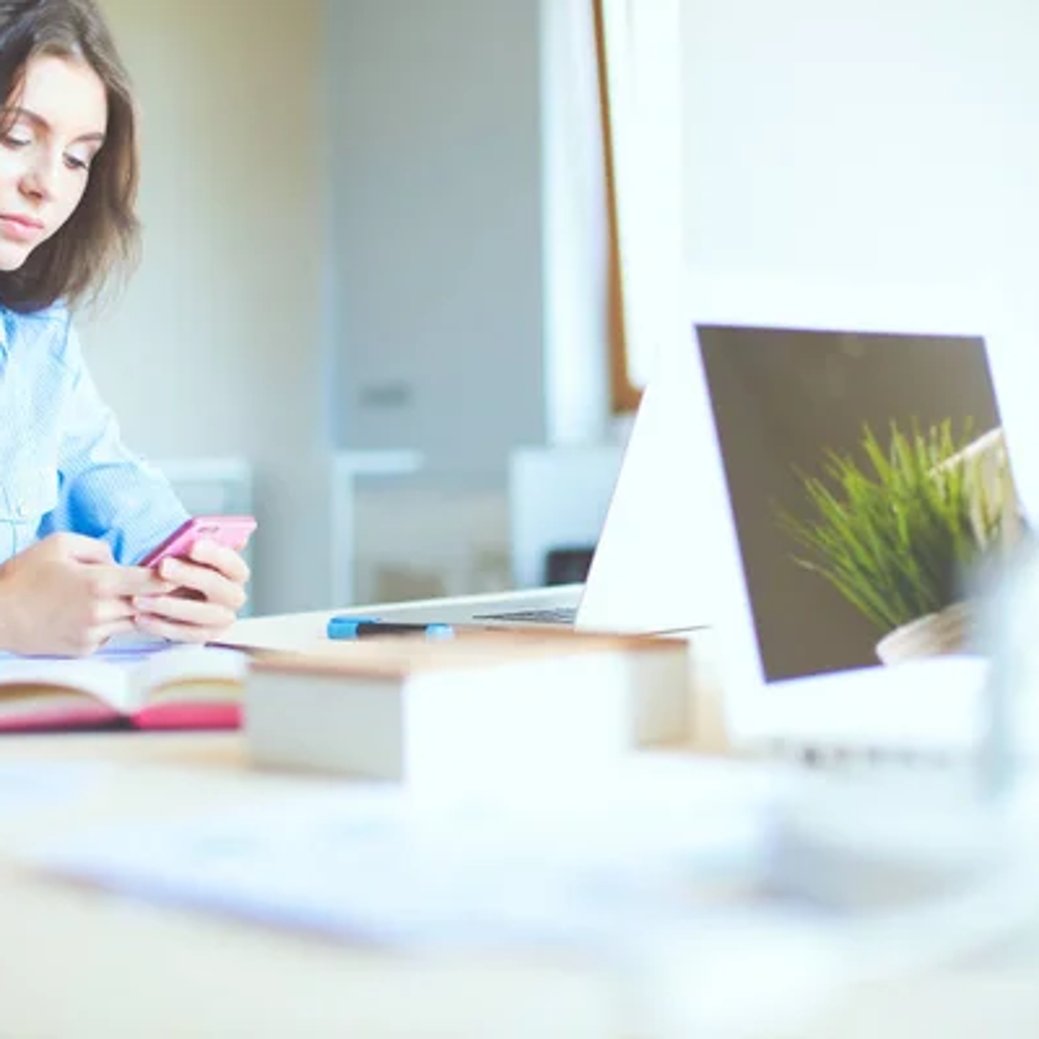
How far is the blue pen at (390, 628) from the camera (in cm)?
126.9
